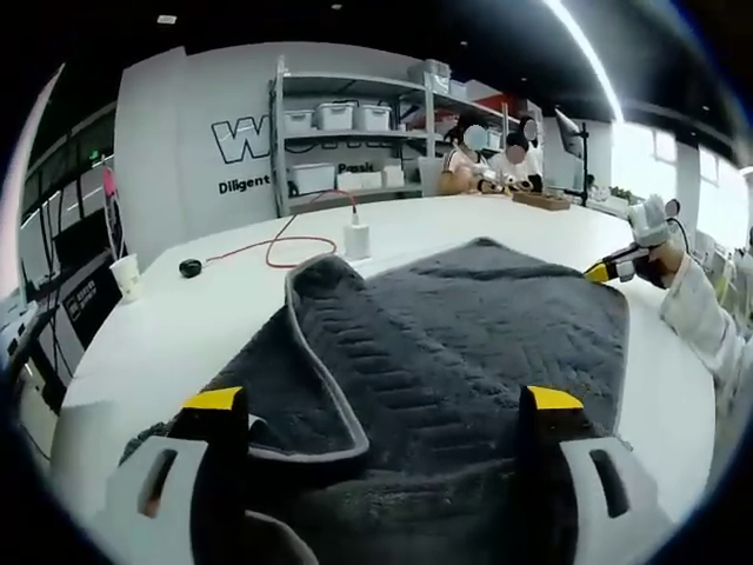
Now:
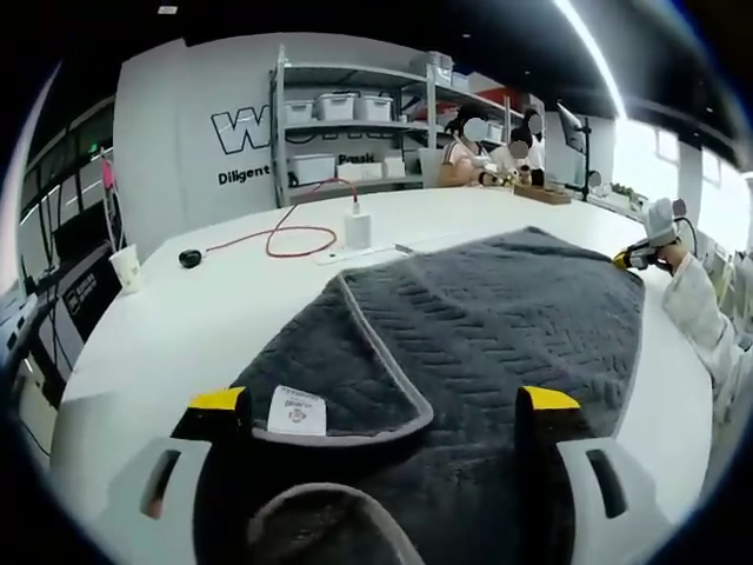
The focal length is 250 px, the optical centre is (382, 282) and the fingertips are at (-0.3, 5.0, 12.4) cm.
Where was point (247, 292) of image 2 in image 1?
[247, 303]
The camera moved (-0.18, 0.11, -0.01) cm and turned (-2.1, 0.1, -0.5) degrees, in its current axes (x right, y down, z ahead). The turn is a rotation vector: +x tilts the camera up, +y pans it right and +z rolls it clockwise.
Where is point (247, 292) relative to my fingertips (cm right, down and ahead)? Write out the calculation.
Same point in image 1: (247, 303)
Lens distortion: too large to triangulate
Estimated depth ≈ 30.0 cm
Right of the camera ≈ -18.0 cm
Down from the camera ≈ 1.3 cm
Offset = (right, down, depth) − fingertips = (-18.0, 1.3, 30.0) − (-0.3, 5.0, 12.4) = (-17.7, -3.7, 17.6) cm
If I closed now, would that point be between the fingertips? no
